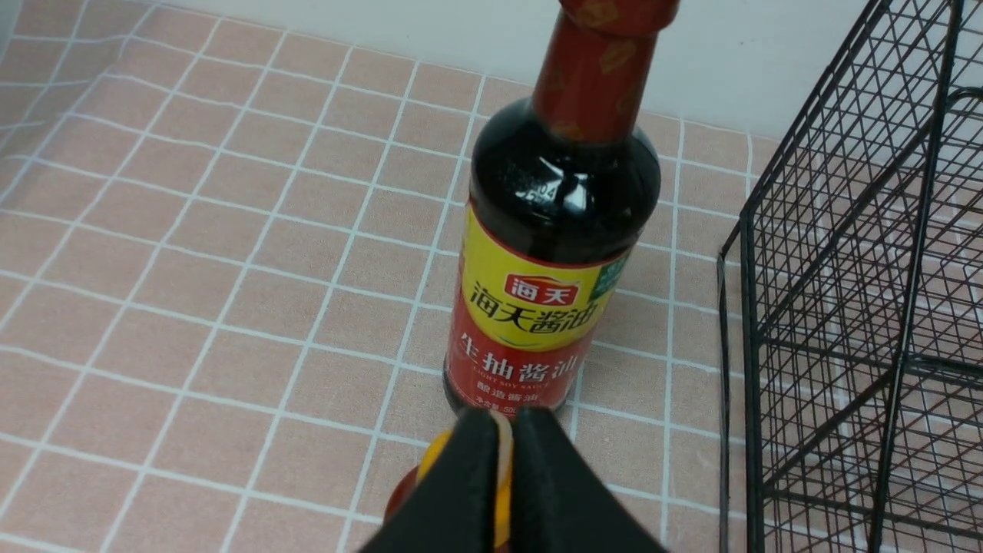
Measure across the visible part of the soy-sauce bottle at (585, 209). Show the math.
True size ≈ 5.8 cm
Opposite edges: (469, 193), (649, 218)
Size in the image = √((649 − 469)² + (218 − 193)²) = 182 px
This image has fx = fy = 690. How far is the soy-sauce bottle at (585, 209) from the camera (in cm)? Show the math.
Distance from the camera = focal length × true size ÷ size in the image = 690 × 5.8 ÷ 182 = 22.0 cm
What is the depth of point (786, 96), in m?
0.471
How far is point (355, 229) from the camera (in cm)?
40.3
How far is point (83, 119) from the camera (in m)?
0.423
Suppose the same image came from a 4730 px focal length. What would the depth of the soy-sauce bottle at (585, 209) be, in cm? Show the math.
Distance from the camera = focal length × true size ÷ size in the image = 4730 × 5.8 ÷ 182 = 150.7 cm
